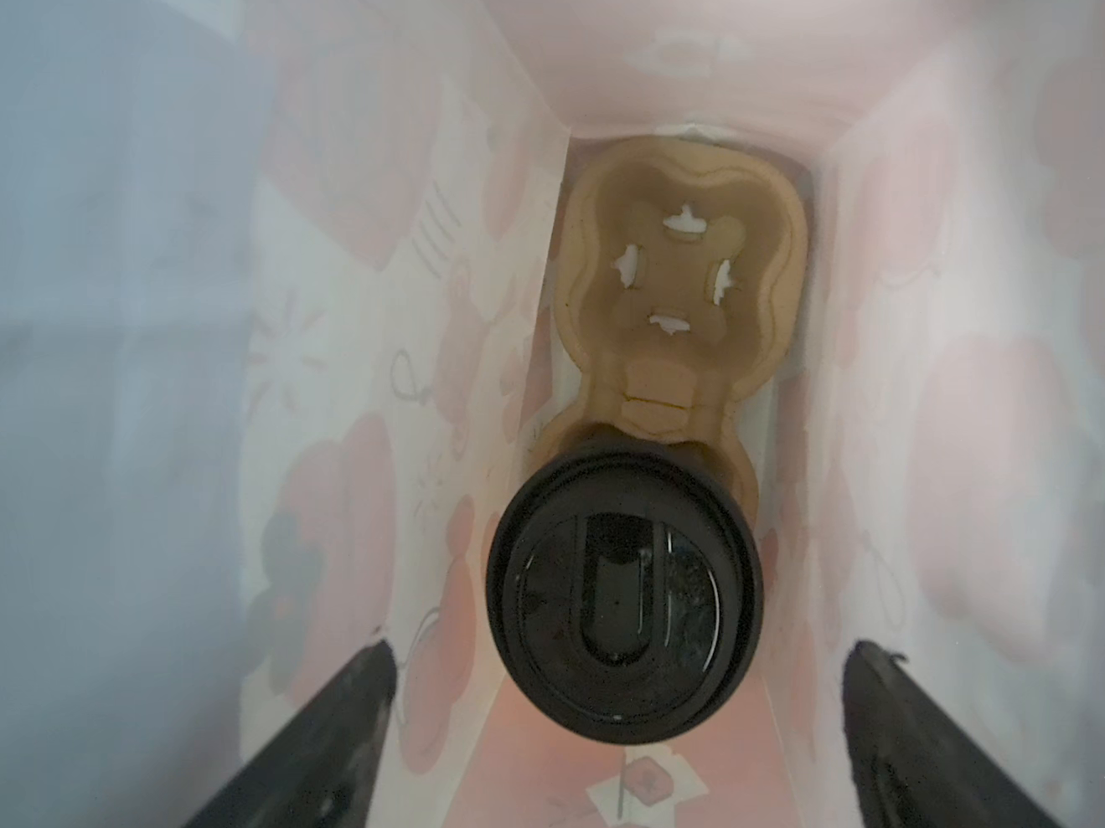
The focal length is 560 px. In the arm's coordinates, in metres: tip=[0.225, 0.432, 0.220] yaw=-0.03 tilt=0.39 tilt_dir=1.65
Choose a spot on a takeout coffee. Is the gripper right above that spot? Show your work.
Takeout coffee: pixel (622, 599)
Spot straight below the gripper: (618, 520)
Offset right in the picture ≈ 0.001 m
Offset up in the picture ≈ -0.022 m
Picture right, in the arm's axes = (cos(yaw), sin(yaw)) = (cos(-0.03), sin(-0.03)) = (1.000, -0.030)
Picture up, in the arm's axes = (-sin(yaw), cos(yaw)) = (0.030, 1.000)
Move = offset right * picture right + offset up * picture up = 0.001 * (1.000, -0.030) + (-0.022) * (0.030, 1.000) = (0.000, -0.022) m
Goal = tip + move = (0.225, 0.432) + (0.000, -0.022) = (0.225, 0.410) m
Distance to move = sqrt(0.000^2 + (-0.022)^2) = 0.022 m
Lined up (within 0.02 m)? 0.022 >= 0.02, so no
